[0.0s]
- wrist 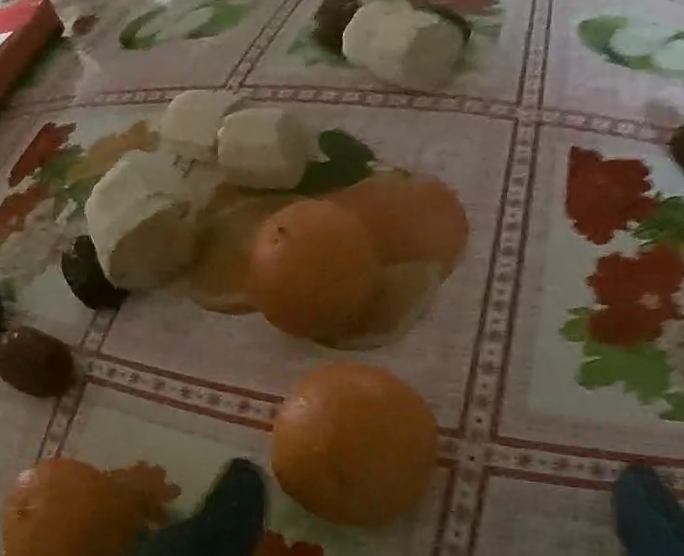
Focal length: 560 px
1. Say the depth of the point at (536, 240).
Approximately 15.7 cm.
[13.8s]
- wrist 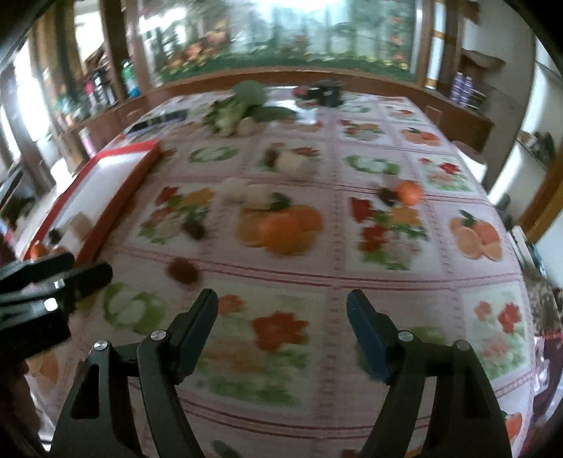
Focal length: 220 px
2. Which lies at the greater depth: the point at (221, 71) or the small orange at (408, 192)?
The point at (221, 71).
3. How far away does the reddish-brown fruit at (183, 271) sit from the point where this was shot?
Approximately 18.3 cm.
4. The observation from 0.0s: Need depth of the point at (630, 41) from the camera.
Approximately 20.4 cm.
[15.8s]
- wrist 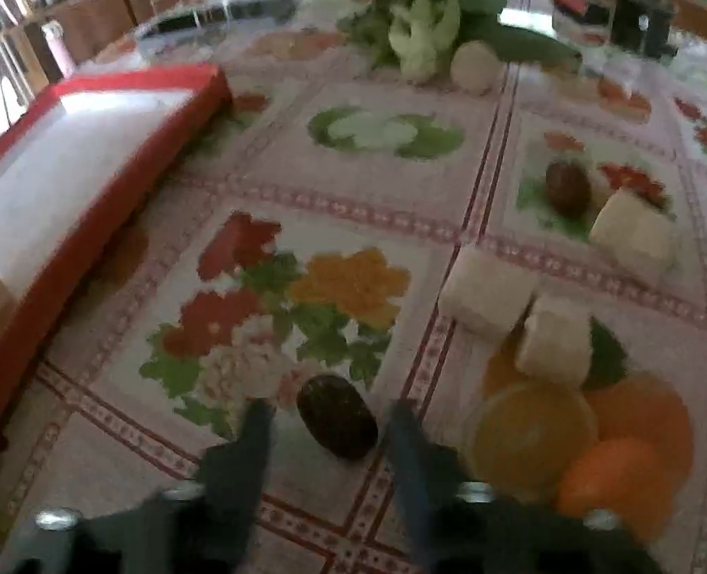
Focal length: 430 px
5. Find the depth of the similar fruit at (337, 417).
Approximately 11.7 cm.
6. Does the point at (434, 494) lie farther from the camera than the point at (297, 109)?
No.
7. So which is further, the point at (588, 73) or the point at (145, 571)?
The point at (588, 73).
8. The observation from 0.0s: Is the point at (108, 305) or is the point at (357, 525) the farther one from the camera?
The point at (108, 305).
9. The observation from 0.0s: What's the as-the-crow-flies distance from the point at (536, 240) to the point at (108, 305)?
Approximately 13.6 cm.
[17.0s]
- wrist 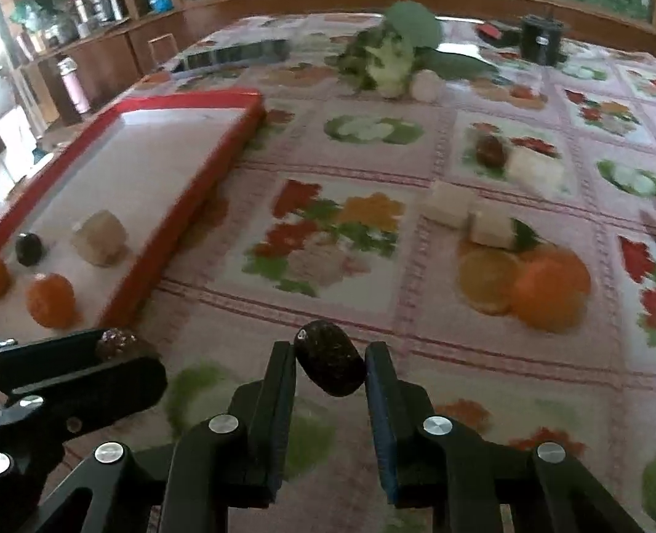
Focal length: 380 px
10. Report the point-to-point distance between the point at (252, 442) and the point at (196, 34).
Approximately 157.2 cm.
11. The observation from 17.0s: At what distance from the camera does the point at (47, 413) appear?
Approximately 7.2 cm.
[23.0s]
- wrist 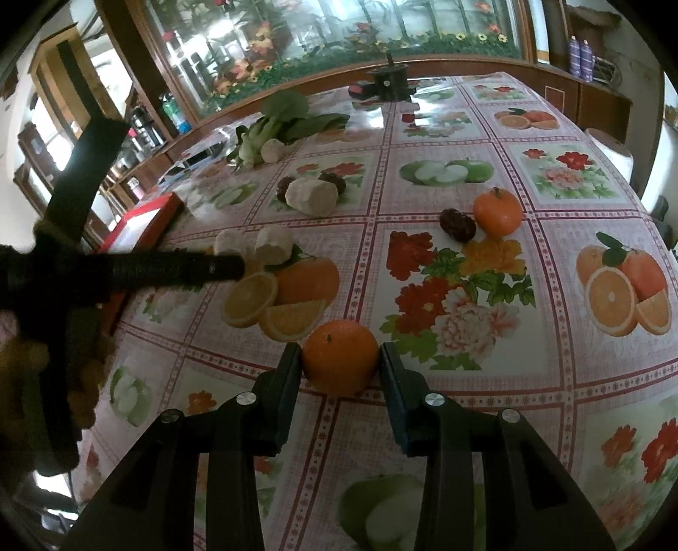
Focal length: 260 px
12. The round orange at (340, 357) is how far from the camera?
Approximately 10.1 cm.
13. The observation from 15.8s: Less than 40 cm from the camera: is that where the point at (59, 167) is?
Yes.
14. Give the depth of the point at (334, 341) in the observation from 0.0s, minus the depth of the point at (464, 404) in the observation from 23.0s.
5.1 cm.
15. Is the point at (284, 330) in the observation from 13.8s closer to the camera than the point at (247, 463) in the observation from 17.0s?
No.
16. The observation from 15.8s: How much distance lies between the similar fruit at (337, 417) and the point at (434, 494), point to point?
Approximately 4.7 cm.
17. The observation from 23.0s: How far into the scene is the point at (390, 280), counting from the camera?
Approximately 15.2 cm.
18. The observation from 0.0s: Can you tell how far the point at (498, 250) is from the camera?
Approximately 15.7 cm.
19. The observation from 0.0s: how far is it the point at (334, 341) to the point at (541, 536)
Approximately 7.3 cm.
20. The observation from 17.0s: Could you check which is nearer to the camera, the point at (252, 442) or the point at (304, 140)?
The point at (252, 442).
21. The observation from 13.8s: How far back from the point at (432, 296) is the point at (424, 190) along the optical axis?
Approximately 8.3 cm.
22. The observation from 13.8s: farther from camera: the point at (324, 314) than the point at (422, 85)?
No.
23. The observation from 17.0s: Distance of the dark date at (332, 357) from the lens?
Approximately 12.0 cm.
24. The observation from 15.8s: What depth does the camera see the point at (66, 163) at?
Approximately 23.8 cm.
